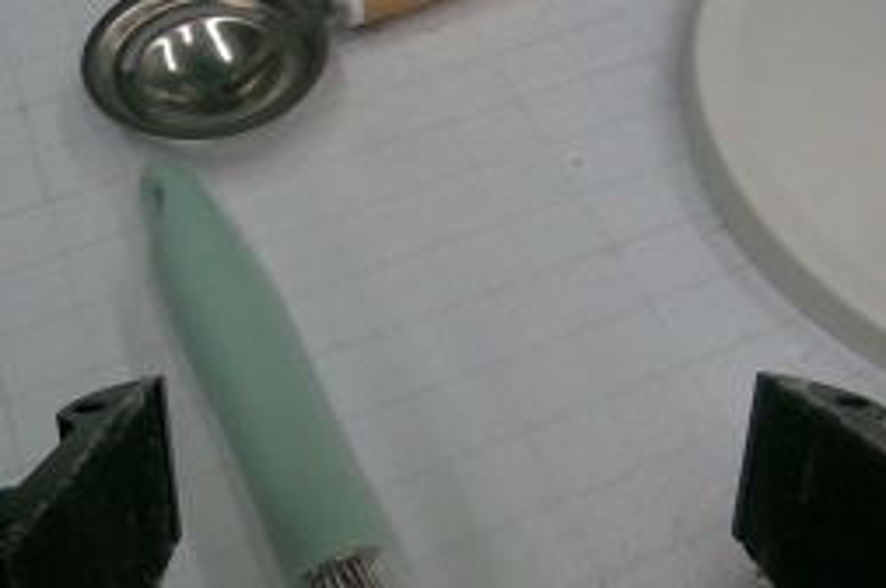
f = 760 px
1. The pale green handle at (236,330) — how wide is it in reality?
2.7 cm.
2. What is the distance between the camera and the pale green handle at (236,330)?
18.7 cm.
